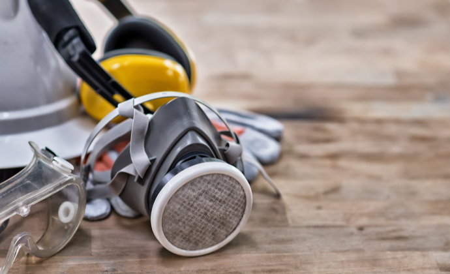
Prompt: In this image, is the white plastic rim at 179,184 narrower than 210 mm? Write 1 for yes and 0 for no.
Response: 1

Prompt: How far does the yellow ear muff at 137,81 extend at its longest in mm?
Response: 103

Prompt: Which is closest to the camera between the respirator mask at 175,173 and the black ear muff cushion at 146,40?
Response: respirator mask

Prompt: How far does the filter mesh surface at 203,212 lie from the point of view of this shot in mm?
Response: 544

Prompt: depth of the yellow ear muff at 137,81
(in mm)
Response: 655

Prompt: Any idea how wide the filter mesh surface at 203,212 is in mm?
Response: 74

